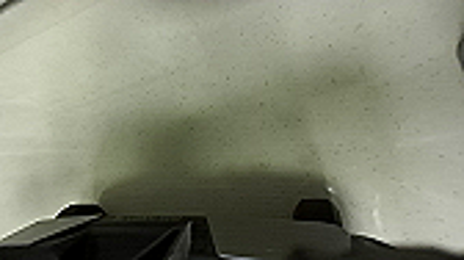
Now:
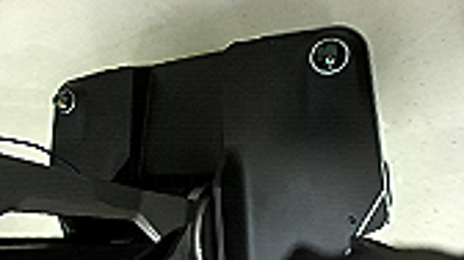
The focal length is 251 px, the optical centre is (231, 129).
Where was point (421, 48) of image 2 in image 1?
[418, 145]
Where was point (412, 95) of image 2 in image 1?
[411, 203]
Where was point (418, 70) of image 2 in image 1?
[416, 172]
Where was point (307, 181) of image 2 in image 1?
out of view
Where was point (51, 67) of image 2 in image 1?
[5, 135]
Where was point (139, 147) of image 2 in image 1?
out of view
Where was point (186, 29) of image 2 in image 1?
[148, 101]
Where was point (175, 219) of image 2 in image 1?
out of view
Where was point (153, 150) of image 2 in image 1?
out of view
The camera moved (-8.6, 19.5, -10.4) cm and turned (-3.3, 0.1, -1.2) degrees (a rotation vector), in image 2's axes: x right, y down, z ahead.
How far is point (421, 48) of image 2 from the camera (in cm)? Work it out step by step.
In image 1: (418, 145)
Lens distortion: small
Without the rotation = (418, 145) rotated by (3.3, -0.1, 1.2) degrees = (417, 134)
Disparity in y = 134 − 48 = 86 px
Pixels from centre = 134 − 129 = 5 px
Depth = (focal length × move down − pixels from centre × move ahead) ÷ disparity = (251 × 19.5 − 5 × (-10.4)) ÷ 86 = (4894.5 − (-52)) ÷ 86 = 4946.5 ÷ 86 = 57.5 cm
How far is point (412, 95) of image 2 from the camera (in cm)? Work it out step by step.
In image 1: (411, 203)
Lens distortion: small
Without the rotation = (411, 203) rotated by (3.3, -0.1, 1.2) degrees = (406, 191)
Disparity in y = 191 − 95 = 96 px
Pixels from centre = 191 − 129 = 62 px
Depth = (focal length × move down − pixels from centre × move ahead) ÷ disparity = (251 × 19.5 − 62 × (-10.4)) ÷ 96 = (4894.5 − (-644.8)) ÷ 96 = 5539.3 ÷ 96 = 57.7 cm
